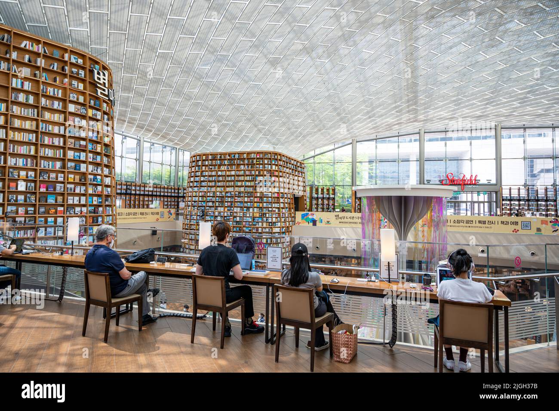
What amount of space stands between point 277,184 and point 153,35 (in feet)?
23.5

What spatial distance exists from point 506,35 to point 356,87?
15.6 ft

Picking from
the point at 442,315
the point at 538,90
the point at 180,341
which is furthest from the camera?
the point at 538,90

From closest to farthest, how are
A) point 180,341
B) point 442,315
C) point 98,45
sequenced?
point 442,315 → point 180,341 → point 98,45

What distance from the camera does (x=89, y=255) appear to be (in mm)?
3043

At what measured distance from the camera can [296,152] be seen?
20.1 m

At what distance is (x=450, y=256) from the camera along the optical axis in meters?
2.46

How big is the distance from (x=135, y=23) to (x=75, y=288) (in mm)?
6694

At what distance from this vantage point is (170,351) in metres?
2.75

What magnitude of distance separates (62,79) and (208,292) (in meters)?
5.65

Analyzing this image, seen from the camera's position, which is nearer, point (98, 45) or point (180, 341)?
point (180, 341)

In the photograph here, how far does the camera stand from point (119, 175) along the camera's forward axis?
53.8ft

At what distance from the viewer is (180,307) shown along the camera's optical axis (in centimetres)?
393

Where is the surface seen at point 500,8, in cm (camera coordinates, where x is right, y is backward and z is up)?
(562, -775, 499)

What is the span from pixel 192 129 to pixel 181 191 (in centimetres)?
510

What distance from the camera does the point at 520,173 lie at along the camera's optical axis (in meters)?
16.6

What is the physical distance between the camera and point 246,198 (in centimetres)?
1309

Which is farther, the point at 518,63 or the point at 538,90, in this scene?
the point at 538,90

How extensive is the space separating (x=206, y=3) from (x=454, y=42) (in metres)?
7.36

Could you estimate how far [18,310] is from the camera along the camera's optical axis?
3691 millimetres

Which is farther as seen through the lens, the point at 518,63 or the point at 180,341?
the point at 518,63

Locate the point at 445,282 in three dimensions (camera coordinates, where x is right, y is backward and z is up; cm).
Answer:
(131, -241, -61)

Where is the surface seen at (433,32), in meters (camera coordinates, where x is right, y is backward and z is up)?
(4.44, -8.80, 4.98)
